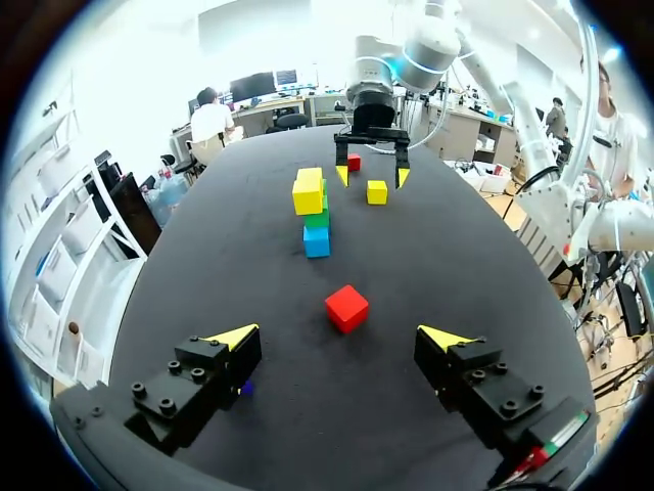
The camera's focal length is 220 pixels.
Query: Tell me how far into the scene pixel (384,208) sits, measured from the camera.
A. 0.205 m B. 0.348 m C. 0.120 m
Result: B. 0.348 m
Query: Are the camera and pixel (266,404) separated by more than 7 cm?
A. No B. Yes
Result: B. Yes
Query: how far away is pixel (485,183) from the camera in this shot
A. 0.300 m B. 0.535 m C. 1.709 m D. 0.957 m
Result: C. 1.709 m
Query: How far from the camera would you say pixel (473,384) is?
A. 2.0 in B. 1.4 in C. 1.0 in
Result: A. 2.0 in
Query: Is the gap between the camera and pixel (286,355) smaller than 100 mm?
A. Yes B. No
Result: B. No
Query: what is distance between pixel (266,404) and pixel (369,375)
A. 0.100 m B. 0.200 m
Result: A. 0.100 m
